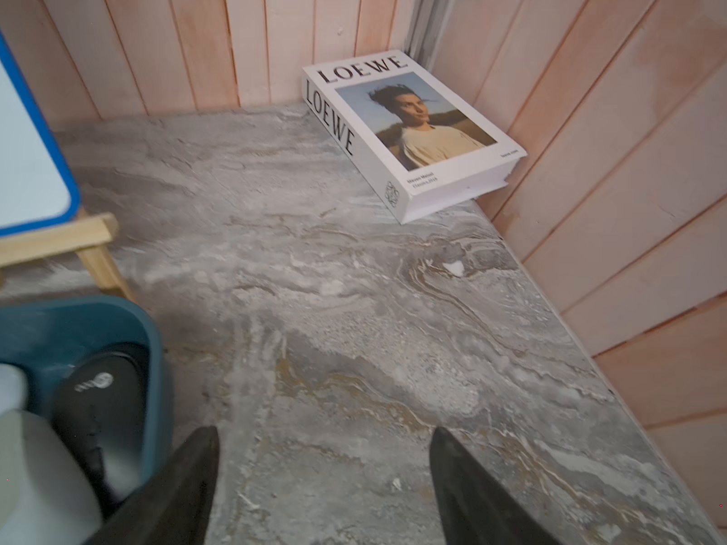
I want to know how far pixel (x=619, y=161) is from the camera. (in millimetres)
311 mm
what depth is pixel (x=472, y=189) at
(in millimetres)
382 mm
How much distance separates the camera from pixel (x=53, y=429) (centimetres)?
17.3 cm
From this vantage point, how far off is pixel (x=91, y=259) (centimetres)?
19.5 cm
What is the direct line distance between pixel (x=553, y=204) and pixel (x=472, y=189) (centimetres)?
8.5 cm
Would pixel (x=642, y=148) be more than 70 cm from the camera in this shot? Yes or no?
No
